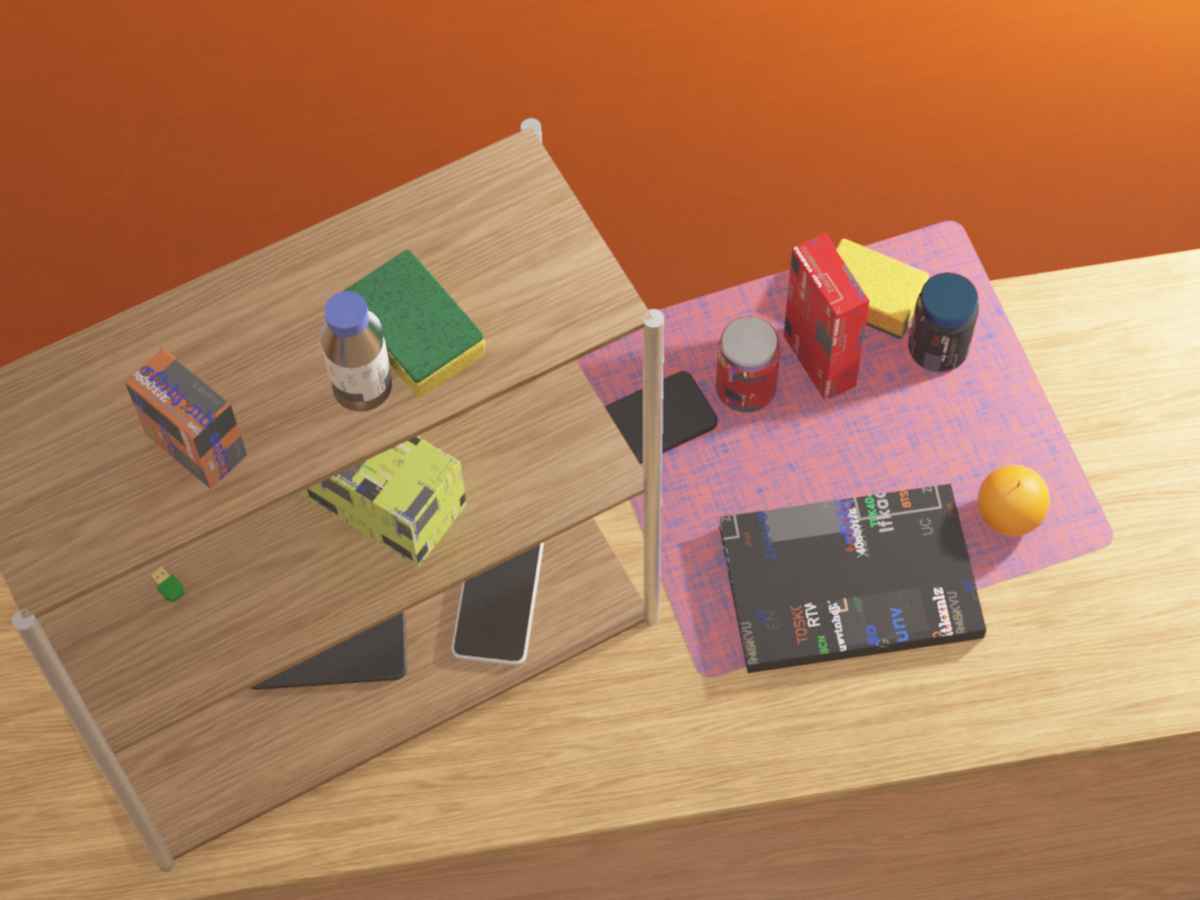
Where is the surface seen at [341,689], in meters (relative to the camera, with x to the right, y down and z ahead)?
(-0.244, 0.226, 2.263)

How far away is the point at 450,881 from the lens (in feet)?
9.86

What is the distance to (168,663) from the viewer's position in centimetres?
197.5

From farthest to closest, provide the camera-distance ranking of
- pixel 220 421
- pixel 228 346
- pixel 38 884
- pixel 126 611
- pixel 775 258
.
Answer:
1. pixel 775 258
2. pixel 38 884
3. pixel 126 611
4. pixel 228 346
5. pixel 220 421

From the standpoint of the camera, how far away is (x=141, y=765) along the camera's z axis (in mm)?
2231

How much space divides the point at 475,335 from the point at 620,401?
2.139 feet

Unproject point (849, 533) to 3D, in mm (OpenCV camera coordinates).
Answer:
(240, 80, 2312)

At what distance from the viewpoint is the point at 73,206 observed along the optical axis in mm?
2634

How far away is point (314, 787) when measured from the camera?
2223 millimetres

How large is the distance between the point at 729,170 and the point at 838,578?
0.67m

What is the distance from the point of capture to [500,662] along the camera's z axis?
2266 mm

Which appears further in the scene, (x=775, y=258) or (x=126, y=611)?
(x=775, y=258)

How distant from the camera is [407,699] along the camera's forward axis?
7.405ft

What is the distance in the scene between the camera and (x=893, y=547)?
230.5cm

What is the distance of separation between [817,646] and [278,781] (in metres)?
0.52

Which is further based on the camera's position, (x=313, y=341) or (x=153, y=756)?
(x=153, y=756)

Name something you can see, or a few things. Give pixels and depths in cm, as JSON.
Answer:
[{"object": "bottle", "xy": [355, 353], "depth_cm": 168.9}, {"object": "phone", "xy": [498, 611], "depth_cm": 228.8}]

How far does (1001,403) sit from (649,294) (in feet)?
2.33
